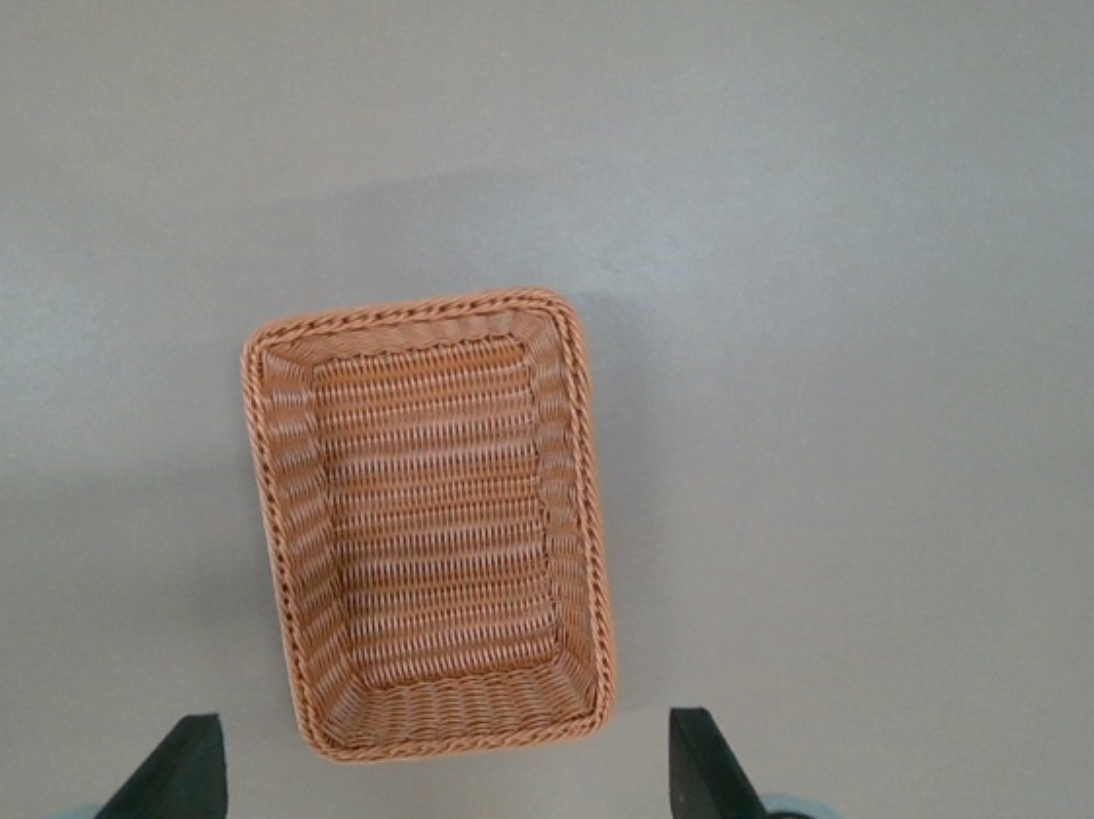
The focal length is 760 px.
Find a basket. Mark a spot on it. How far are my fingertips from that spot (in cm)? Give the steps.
Where the fingertips would meet: at (448, 724), depth ≈ 16.4 cm
Basket: at (422, 435), depth ≈ 59.6 cm
Forward = object depth - fingertip depth = 59.6 - 16.4 = 43.2 cm
Right of the fingertips ≈ -4.9 cm
Down from the fingertips ≈ -7.1 cm
Distance = √(forward² + right² + down²) = √(43.2² + (-4.9)² + (-7.1)²) = 44.1 cm
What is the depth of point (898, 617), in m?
0.616
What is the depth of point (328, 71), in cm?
56.3
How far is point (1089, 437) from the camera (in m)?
0.591
